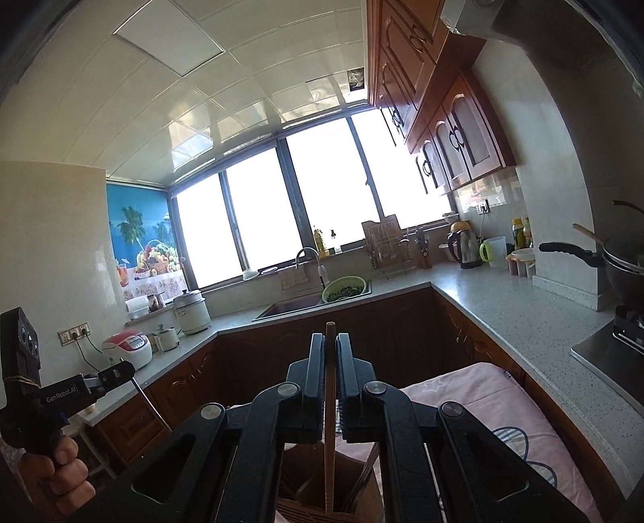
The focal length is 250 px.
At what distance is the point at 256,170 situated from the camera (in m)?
2.186

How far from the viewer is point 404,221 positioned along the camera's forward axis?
83.25 inches

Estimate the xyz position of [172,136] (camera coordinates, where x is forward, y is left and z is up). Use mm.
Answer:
(1386, 1176, 1055)

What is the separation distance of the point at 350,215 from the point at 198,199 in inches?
62.80

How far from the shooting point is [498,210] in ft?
4.279

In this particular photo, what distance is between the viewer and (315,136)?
6.793 ft

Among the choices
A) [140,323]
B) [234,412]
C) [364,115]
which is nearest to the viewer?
[234,412]

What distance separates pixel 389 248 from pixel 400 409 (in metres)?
1.835

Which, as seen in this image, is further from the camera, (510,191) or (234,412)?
(510,191)

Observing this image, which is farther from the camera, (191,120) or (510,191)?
(191,120)

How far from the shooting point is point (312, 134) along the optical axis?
2066mm

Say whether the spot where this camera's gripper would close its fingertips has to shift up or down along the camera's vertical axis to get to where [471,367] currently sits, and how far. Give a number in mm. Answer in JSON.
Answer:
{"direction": "down", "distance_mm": 201}

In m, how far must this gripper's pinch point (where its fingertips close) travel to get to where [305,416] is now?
0.064

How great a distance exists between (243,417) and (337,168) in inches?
90.18

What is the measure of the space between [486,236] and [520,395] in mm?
1536

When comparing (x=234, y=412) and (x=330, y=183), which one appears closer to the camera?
(x=234, y=412)

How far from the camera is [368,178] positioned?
2.084 metres

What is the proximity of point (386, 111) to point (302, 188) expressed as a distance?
3.368ft

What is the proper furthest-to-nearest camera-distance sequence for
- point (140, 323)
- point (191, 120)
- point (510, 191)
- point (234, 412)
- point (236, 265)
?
point (236, 265) > point (140, 323) > point (191, 120) > point (510, 191) > point (234, 412)

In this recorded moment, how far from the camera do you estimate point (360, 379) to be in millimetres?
80

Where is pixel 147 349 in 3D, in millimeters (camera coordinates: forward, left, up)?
(1124, 1052, -433)

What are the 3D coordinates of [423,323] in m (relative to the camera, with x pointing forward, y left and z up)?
(1.418, -0.589, -0.292)

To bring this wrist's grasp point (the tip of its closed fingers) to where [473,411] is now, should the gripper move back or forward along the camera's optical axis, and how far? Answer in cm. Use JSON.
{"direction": "forward", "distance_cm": 25.2}

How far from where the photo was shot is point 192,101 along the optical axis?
1.102 m

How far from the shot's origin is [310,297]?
6.495ft

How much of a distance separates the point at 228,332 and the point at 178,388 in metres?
0.565

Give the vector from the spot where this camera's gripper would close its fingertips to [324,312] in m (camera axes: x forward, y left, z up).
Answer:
(1.350, 0.018, -0.188)
